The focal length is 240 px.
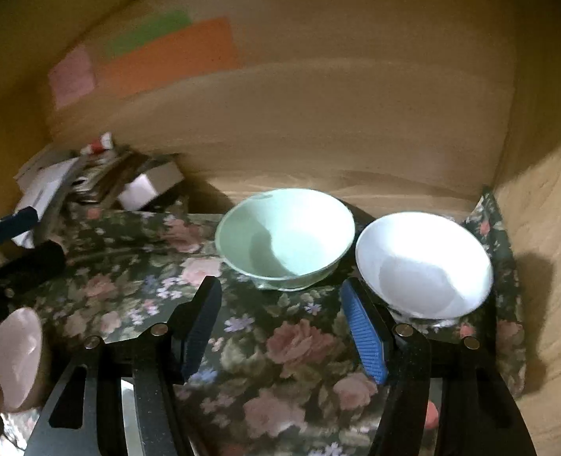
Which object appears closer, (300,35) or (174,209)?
(300,35)

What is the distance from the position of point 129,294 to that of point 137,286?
0.015 m

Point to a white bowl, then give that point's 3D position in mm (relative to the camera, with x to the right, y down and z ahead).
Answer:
[421, 269], at (159, 48, 241)

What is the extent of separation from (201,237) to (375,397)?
26.9 centimetres

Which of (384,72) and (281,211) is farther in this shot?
(281,211)

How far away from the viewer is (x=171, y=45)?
20.1 centimetres

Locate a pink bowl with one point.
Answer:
[18,356]

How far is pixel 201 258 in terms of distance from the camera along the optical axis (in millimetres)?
293

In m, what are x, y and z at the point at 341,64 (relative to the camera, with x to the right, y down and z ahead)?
(0.060, -0.159, 0.195)

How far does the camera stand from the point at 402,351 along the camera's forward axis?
0.209ft

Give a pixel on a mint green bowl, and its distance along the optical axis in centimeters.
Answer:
(287, 237), 30.8 centimeters

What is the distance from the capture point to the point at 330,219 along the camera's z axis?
27.8 centimetres

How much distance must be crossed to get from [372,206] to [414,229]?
6.9 centimetres

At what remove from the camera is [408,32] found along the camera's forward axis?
15.0cm

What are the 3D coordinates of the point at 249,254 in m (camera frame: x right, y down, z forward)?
(-0.036, 0.031, 0.286)

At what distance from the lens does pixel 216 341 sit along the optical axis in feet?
0.693

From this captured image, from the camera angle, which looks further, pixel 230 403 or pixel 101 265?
pixel 101 265

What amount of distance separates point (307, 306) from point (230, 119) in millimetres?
224

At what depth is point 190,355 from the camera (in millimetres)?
69

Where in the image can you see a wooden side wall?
[555, 237]

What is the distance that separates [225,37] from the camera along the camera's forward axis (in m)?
0.192
